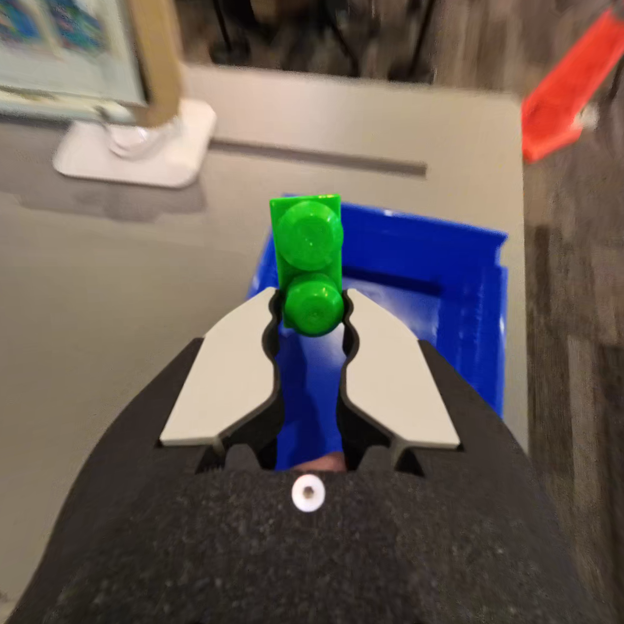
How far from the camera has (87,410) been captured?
30.9cm

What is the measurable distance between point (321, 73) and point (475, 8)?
109.1 centimetres

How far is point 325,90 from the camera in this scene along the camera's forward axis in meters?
0.44

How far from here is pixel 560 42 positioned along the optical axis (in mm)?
1488

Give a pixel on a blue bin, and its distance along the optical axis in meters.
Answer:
(422, 286), 0.332 meters

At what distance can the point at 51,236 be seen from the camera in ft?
1.24

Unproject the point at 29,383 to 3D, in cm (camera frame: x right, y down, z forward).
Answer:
(-34.4, 8.7, 32.0)

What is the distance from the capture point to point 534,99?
119.9 centimetres

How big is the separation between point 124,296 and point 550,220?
157.5 cm

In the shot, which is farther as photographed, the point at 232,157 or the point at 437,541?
the point at 232,157

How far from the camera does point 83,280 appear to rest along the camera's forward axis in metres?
0.36

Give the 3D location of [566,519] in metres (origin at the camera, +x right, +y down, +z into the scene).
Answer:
(0.828, 0.673, 0.855)

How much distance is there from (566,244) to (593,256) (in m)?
0.11

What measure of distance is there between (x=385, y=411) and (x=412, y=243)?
0.24m

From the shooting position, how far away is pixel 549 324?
1.03 meters

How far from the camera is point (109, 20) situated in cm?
22.6

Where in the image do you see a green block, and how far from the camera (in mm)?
(309, 256), 105 mm

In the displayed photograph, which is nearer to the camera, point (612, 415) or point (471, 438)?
point (471, 438)

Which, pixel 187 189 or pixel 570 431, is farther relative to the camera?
pixel 570 431
